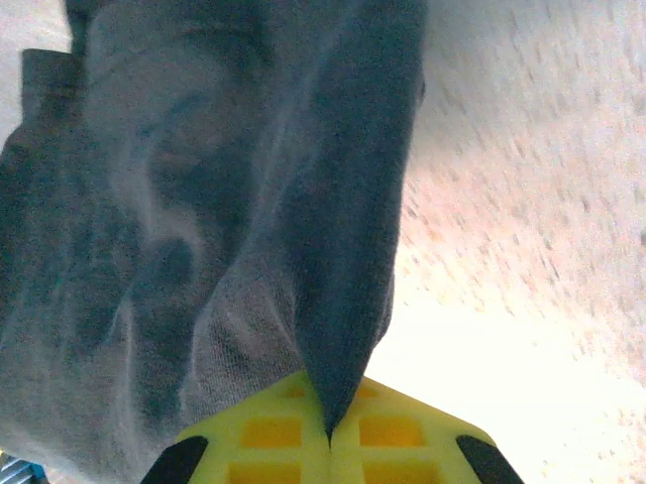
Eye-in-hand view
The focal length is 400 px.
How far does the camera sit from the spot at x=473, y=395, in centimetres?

21.5 centimetres

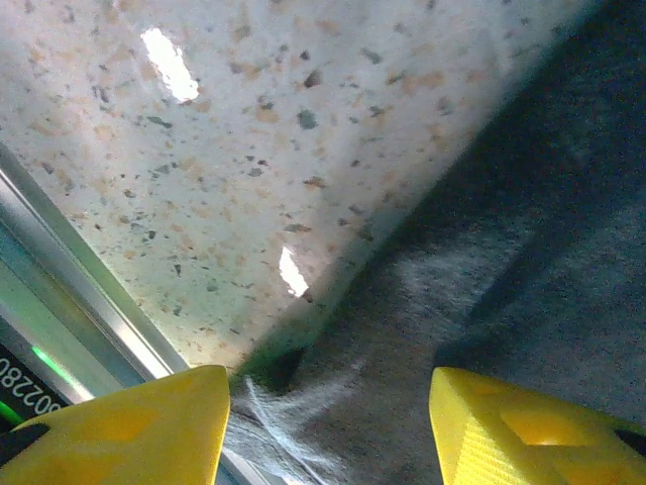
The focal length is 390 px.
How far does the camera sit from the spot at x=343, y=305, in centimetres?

9.3 centimetres

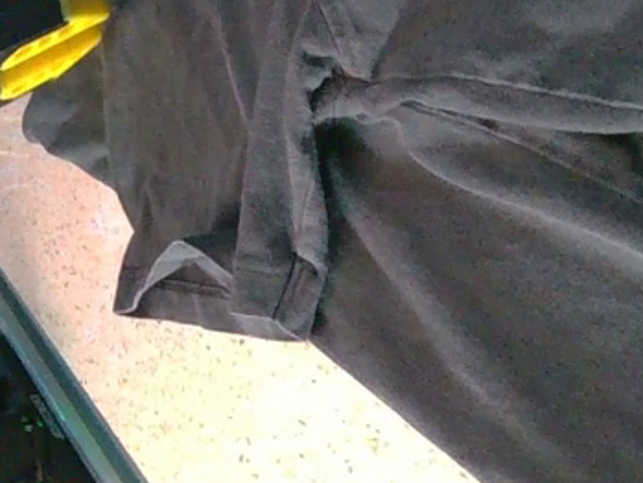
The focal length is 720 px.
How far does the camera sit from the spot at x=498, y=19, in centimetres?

20.4 centimetres

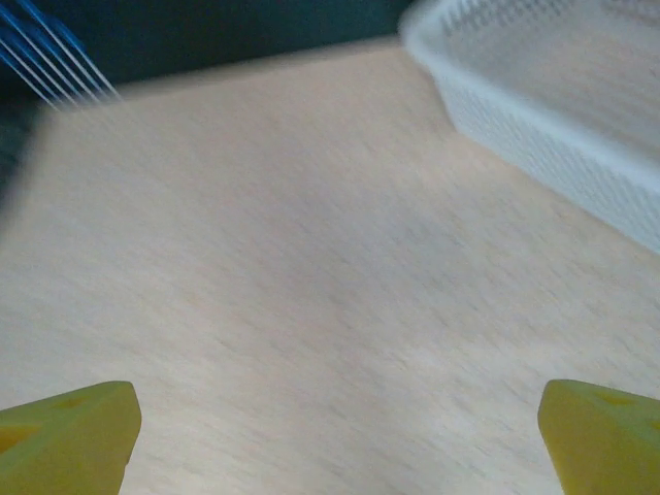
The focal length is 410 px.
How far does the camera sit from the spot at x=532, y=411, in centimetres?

26.2 centimetres

